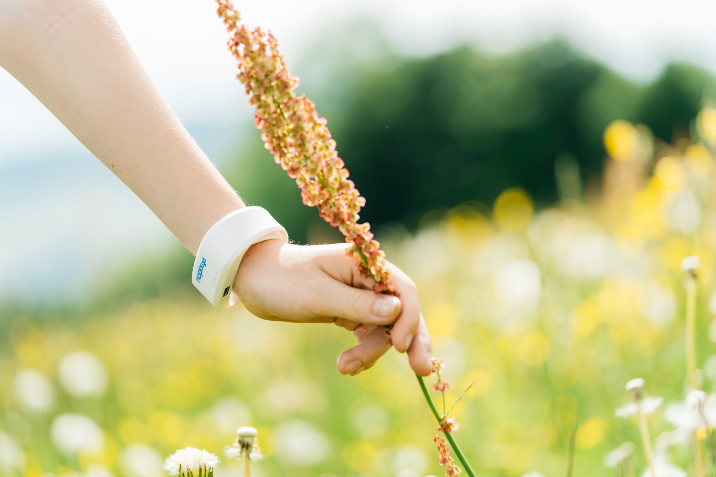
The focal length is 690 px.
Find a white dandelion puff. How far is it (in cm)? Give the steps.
Pixel: (76, 434)
Edge pixels: (50, 428), (104, 441)
Size in pixels = √((104 - 50)² + (441 - 428)²) = 56 px
True size ≈ 5.1 cm
Distance = focal length × true size / size in pixels = 690 × 5.1 / 56 = 62.8 cm
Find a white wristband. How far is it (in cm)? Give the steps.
Pixel: (230, 252)
Edge pixels: (201, 293), (262, 208)
Size in pixels = √((262 - 201)² + (293 - 208)²) = 105 px
True size ≈ 5.3 cm
Distance = focal length × true size / size in pixels = 690 × 5.3 / 105 = 34.8 cm
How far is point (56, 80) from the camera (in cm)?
35.7
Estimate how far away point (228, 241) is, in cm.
34.1
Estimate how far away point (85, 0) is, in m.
0.361
